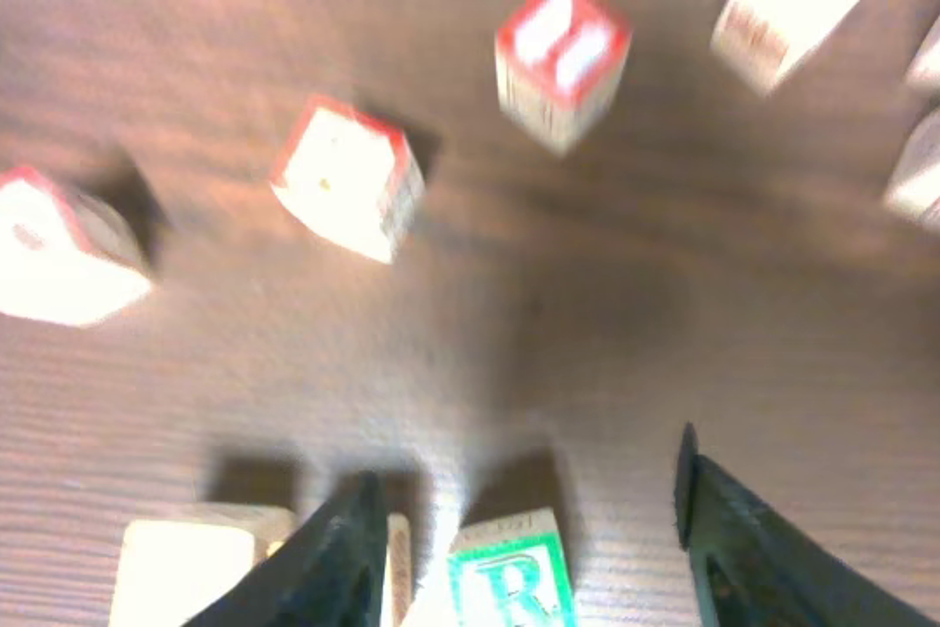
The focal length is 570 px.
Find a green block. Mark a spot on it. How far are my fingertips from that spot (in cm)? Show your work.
Where the fingertips would meet: at (518, 518), depth ≈ 9.5 cm
Green block: at (509, 568), depth ≈ 14.1 cm
Ahead = object depth - fingertip depth = 14.1 - 9.5 = 4.6 cm
Right of the fingertips ≈ -0.3 cm
Down from the fingertips ≈ 3.0 cm
Distance = √(ahead² + right² + down²) = √(4.6² + (-0.3)² + 3.0²) = 5.5 cm
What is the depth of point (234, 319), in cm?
18.3
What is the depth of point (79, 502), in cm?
17.4
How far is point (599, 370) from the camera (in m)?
0.18
